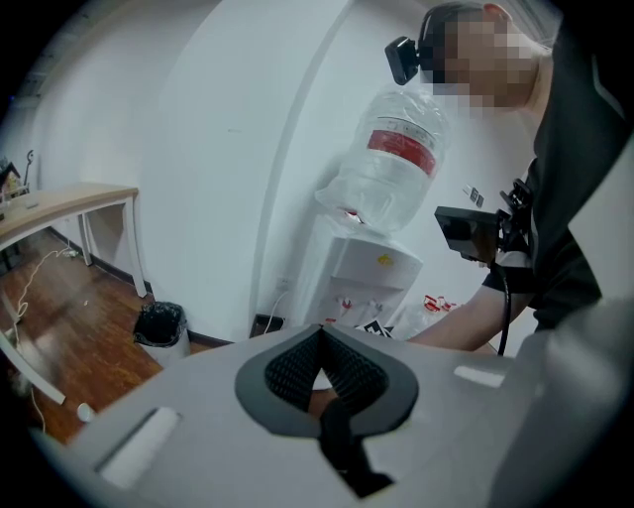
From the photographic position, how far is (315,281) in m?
0.369

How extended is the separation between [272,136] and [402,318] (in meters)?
1.370

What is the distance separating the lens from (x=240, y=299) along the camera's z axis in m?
0.558

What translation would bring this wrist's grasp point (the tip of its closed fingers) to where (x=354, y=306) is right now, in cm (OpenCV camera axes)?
(8.8, 9.6, 28.5)

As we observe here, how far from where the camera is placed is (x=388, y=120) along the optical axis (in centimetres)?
29.1

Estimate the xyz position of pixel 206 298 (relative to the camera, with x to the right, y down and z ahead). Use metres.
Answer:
(-0.476, 0.194, 0.529)

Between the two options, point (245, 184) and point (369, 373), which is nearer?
point (369, 373)

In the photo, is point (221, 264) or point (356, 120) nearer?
point (221, 264)

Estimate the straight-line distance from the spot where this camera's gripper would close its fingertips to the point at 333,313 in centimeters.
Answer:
31.4

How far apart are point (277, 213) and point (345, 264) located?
0.497 m

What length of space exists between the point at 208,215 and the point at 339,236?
424 mm

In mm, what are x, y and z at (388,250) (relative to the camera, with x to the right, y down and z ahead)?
(159, -4, 325)

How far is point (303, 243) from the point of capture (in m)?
0.769

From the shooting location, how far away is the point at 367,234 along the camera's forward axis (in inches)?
14.63

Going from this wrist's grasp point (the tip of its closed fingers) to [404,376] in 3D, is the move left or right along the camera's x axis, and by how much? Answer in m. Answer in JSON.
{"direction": "right", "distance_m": 0.027}

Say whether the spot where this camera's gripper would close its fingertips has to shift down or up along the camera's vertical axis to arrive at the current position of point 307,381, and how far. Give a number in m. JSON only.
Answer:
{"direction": "down", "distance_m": 0.034}

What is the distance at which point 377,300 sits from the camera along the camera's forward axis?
0.397m

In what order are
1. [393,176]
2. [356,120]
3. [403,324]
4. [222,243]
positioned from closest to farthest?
[393,176], [222,243], [356,120], [403,324]

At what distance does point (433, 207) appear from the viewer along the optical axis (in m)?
0.826

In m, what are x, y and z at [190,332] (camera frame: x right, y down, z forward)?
(-0.664, 0.417, 0.574)

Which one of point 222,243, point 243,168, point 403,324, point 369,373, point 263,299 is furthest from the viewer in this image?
point 403,324

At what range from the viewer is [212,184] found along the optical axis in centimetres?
38.1

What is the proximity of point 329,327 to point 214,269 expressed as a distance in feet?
1.825

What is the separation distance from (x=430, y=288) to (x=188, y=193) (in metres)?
1.591

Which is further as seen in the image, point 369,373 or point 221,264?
point 221,264

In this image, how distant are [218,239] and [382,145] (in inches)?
22.34

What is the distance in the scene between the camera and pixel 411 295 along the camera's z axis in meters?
1.057
